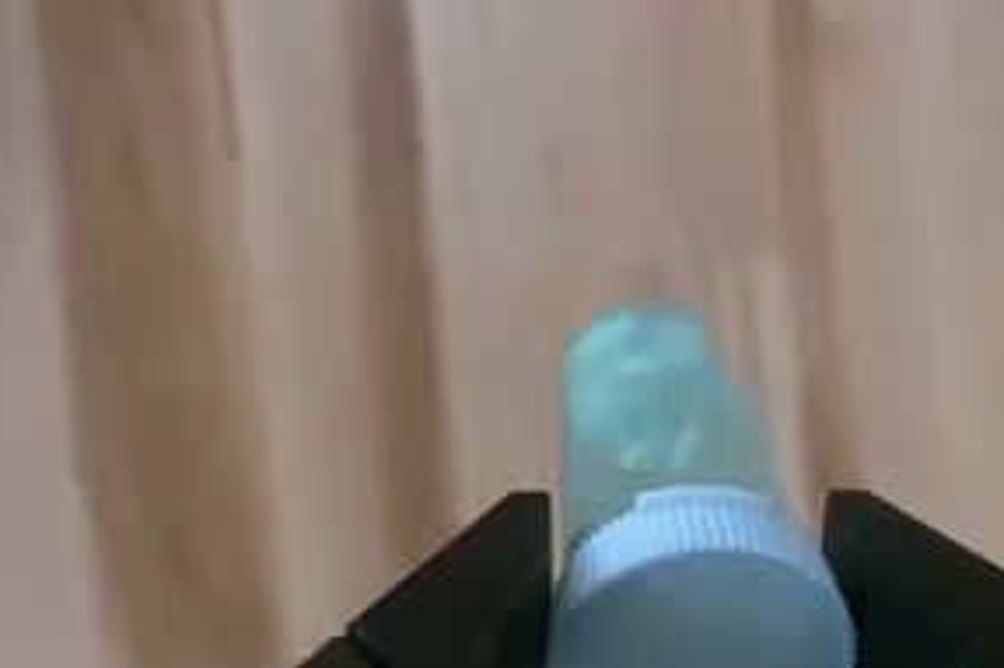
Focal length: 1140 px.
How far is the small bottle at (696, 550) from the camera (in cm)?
9.4
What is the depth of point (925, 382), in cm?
28.8
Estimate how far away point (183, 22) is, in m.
0.265
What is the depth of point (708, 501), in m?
0.092
